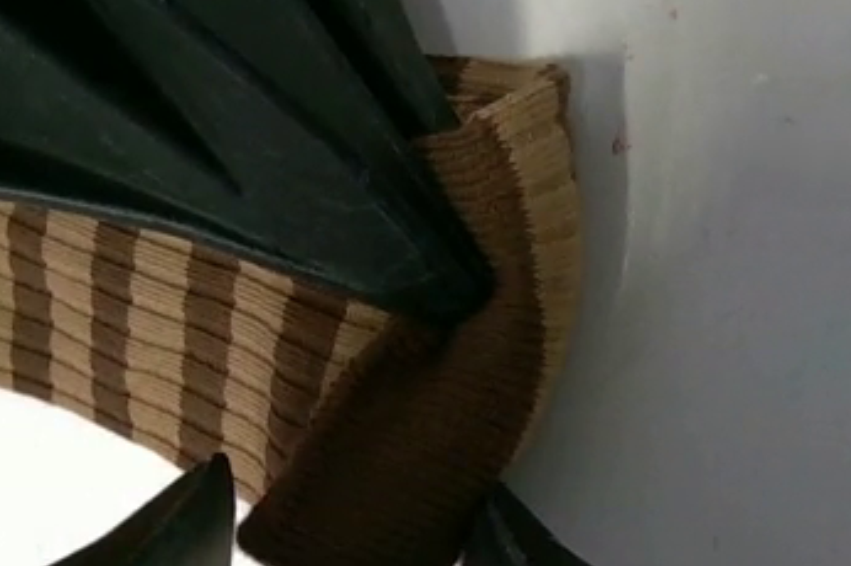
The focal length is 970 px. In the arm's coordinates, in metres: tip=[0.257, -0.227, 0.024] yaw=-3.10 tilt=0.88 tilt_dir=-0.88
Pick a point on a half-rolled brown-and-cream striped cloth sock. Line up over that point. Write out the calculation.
Half-rolled brown-and-cream striped cloth sock: at (365, 424)
Spot straight below the gripper: (346, 489)
Offset right in the image ≈ 0.006 m
Offset up in the image ≈ 0.012 m
Image right, in the arm's axes = (cos(yaw), sin(yaw)) = (cos(-3.10), sin(-3.10)) = (-0.999, -0.042)
Image up, in the arm's axes = (-sin(yaw), cos(yaw)) = (0.042, -0.999)
Move = offset right × image right + offset up × image up = 0.006 × (-0.999, -0.042) + 0.012 × (0.042, -0.999) = (-0.005, -0.012) m
Goal = tip + move = (0.257, -0.227) + (-0.005, -0.012) = (0.252, -0.239) m
Length of the move = √((-0.005)² + (-0.012)²) = 0.013 m
Lined up to begin with (within 0.02 m)? 0.013 < 0.02, so yes
